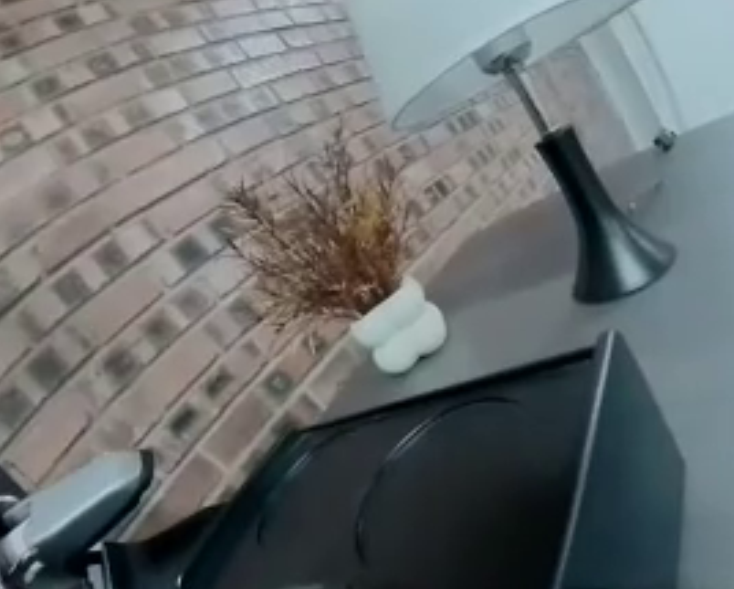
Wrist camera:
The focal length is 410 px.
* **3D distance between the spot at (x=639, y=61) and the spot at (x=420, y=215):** 275.5 cm
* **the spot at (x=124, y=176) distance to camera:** 64.9 cm
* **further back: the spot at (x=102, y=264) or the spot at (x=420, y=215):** the spot at (x=420, y=215)
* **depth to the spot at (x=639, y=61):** 249.0 cm
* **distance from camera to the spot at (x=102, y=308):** 57.1 cm
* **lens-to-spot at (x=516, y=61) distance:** 29.2 cm
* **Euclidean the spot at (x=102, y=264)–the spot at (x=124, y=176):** 14.9 cm
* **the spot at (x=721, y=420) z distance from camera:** 13.8 cm
